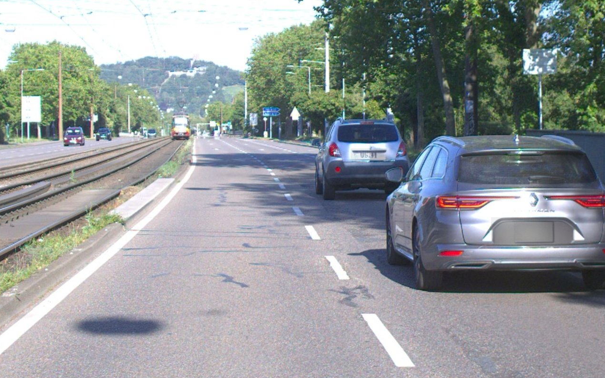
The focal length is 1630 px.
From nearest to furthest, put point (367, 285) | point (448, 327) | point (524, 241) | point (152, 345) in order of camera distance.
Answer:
1. point (152, 345)
2. point (448, 327)
3. point (524, 241)
4. point (367, 285)

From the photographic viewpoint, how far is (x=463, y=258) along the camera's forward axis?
1372 centimetres

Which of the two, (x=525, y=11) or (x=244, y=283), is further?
(x=525, y=11)

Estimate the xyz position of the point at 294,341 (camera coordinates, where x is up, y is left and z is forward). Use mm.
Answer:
(-1101, 59, 11817)

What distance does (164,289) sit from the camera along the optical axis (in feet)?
49.8

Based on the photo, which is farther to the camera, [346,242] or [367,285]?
[346,242]

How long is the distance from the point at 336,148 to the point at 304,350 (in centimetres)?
2479

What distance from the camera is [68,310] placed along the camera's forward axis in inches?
522

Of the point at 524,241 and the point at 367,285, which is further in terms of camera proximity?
the point at 367,285

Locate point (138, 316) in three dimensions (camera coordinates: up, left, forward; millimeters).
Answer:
(-1009, 1312, 12991)

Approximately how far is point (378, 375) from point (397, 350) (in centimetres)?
115

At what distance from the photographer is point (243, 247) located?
20.3 metres

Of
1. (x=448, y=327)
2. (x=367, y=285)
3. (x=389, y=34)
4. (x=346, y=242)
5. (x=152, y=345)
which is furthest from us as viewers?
(x=389, y=34)

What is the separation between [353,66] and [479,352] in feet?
216

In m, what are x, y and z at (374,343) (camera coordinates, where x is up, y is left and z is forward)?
(-1.09, -0.51, 11.56)

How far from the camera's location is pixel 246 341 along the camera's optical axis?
1163cm

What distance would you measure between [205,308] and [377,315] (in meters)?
1.44

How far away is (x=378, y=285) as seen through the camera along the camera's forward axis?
621 inches

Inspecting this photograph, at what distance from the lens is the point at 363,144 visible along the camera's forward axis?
108ft

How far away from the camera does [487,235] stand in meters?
13.7

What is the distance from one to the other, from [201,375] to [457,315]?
3.93 meters

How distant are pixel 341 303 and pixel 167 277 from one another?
279 cm

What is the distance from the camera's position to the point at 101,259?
1826 centimetres
